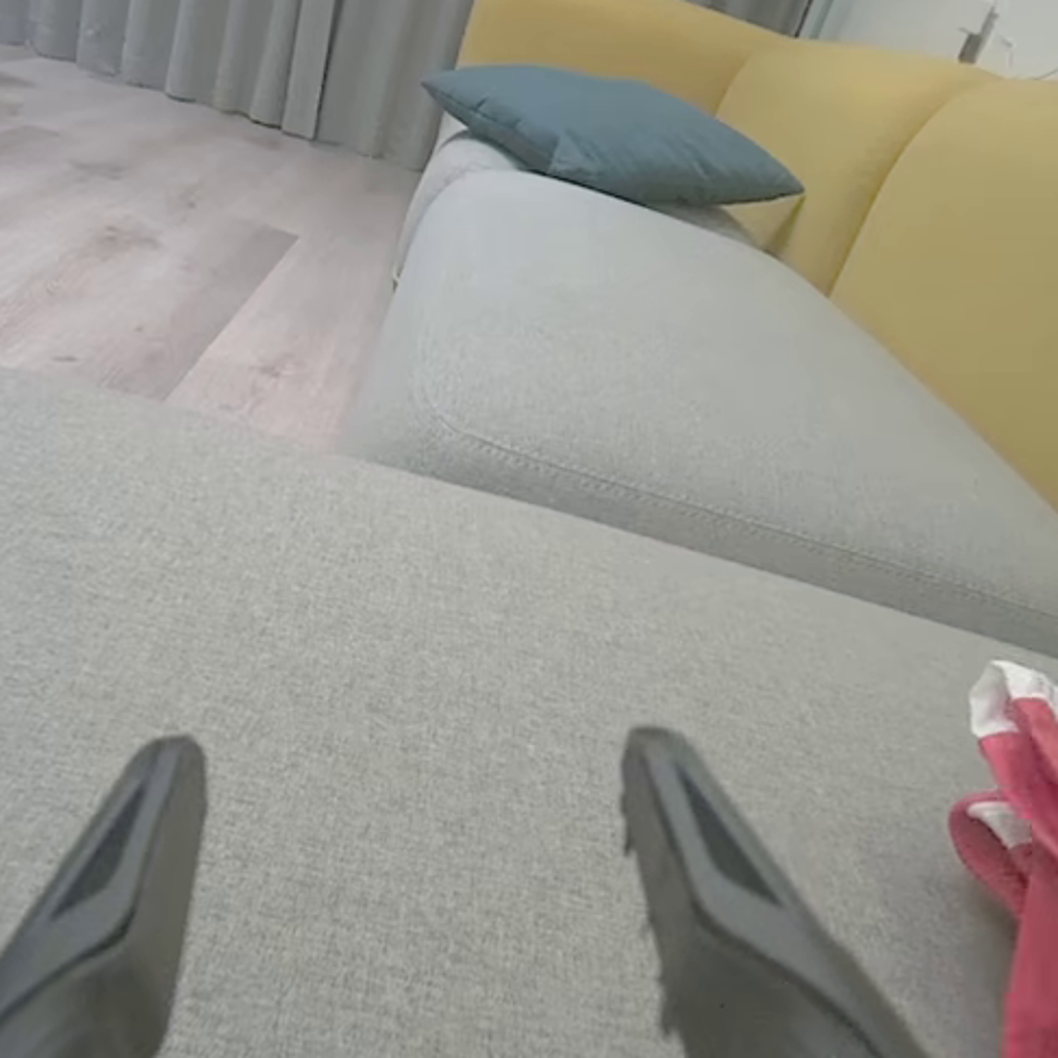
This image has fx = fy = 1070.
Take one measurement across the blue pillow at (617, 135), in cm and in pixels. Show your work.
Real size ≈ 66.6 cm
Endpoints: (427, 78), (799, 191)
Apparent size = √((799 - 427)² + (191 - 78)²) = 389 px
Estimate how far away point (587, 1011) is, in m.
0.24
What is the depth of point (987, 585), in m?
0.69
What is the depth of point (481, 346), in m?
0.76
